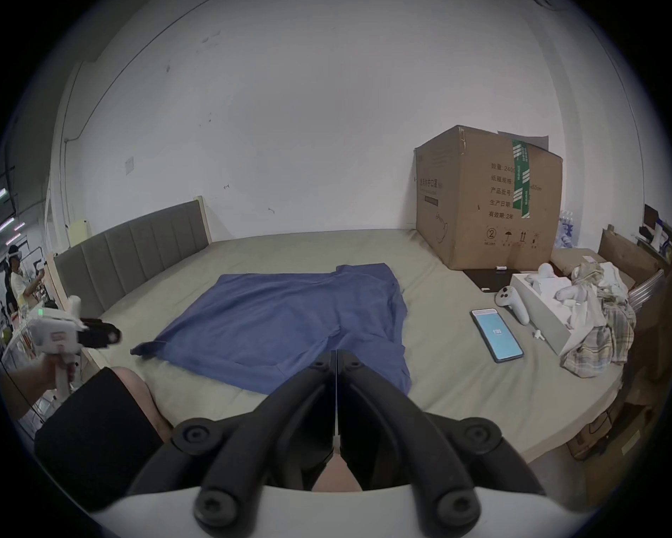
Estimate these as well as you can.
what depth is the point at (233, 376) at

Approximately 308 millimetres.

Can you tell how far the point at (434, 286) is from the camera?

Roughly 552 millimetres.

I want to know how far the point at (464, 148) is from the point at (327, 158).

Close to 818 millimetres.

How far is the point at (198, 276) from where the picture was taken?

It's about 775 millimetres away.

